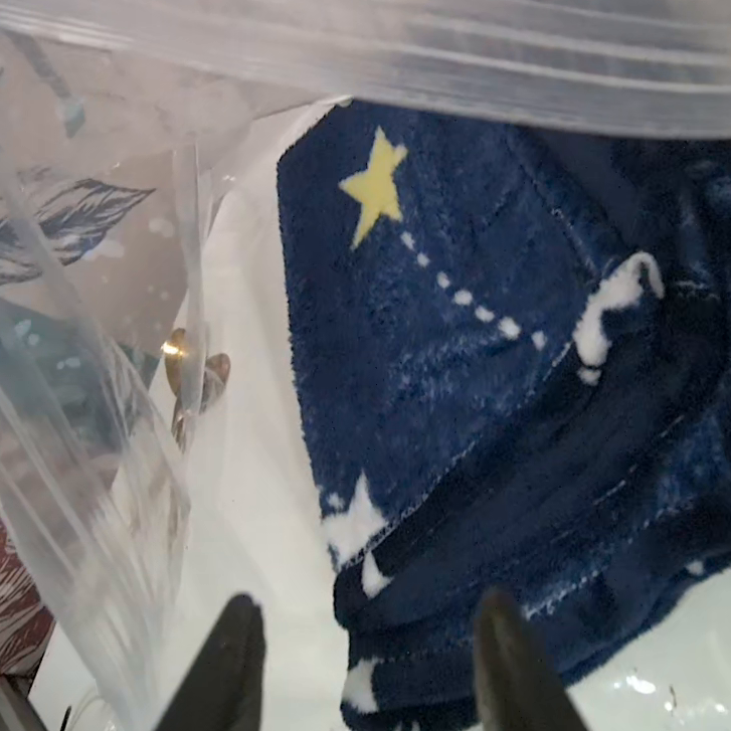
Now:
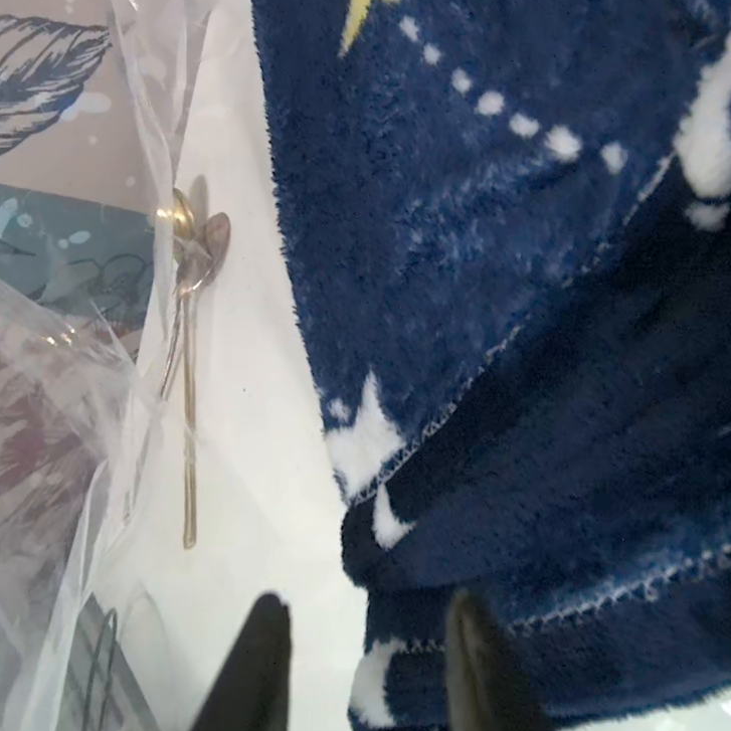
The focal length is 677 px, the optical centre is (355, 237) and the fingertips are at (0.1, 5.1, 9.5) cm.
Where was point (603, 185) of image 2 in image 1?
[532, 356]
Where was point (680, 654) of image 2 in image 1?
[568, 642]
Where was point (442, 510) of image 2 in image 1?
[415, 566]
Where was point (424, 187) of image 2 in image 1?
[414, 346]
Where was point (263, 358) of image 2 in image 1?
[252, 470]
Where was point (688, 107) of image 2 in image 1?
[580, 315]
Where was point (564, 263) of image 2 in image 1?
[506, 402]
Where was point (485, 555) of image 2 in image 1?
[444, 594]
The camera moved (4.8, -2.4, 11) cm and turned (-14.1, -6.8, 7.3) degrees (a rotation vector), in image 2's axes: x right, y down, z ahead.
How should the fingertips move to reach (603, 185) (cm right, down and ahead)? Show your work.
In image 1: (532, 356)
Lens distortion: small, but non-square pixels can throw off triangulation
Depth by eye ~ 17.8 cm
Right of the camera = (x - centre x) * depth / focal length = (603 - 355) * 17.8 / 677 = 6.5 cm
Down from the camera = (y - centre y) * depth / focal length = (185 - 237) * 17.8 / 677 = -1.4 cm
Offset = (right, down, depth) - fingertips = (6.5, -1.4, 17.8) - (0.1, 5.1, 9.5) = (6.4, -6.5, 8.3) cm
Between the fingers? no
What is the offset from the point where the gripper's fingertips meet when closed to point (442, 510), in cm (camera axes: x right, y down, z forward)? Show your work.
In image 1: (415, 566)
Lens distortion: small, but non-square pixels can throw off triangulation
Depth by eye ~ 20.1 cm
Right of the camera ~ 2.6 cm
Down from the camera ~ 7.6 cm
Offset = (right, down, depth) - fingertips = (2.6, 7.6, 20.1) - (0.1, 5.1, 9.5) = (2.5, 2.5, 10.6) cm
Between the fingers? no
